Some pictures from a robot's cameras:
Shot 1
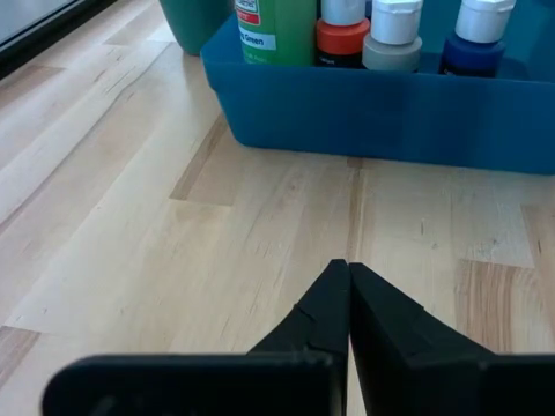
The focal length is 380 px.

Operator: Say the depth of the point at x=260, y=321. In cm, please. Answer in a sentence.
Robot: The camera is 19cm from the point at x=260, y=321.
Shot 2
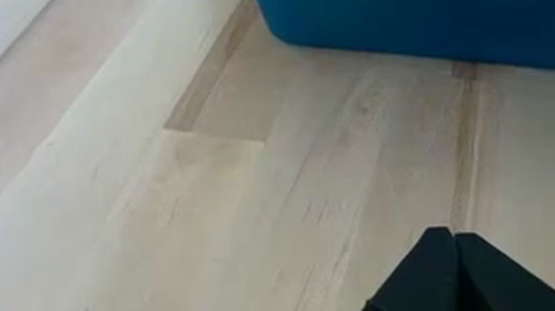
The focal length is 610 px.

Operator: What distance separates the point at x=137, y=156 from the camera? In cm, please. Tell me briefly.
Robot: About 25cm.
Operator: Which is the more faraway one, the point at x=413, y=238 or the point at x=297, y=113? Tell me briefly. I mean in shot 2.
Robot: Probably the point at x=297, y=113.
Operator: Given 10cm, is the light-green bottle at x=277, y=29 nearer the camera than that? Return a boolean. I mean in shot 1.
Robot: False
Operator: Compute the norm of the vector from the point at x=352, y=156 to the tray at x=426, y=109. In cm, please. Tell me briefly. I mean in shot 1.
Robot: Somewhere around 6cm.
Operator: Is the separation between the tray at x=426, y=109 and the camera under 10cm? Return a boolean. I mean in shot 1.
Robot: False
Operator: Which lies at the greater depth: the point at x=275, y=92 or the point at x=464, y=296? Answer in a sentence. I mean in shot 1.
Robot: That's the point at x=275, y=92.
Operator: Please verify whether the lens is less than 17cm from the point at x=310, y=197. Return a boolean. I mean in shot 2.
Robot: False
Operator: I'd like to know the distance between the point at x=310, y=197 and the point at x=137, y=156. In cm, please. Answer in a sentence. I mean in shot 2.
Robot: I'd say 7cm.
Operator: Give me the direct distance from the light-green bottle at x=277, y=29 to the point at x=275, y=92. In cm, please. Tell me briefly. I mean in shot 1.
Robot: Approximately 4cm.
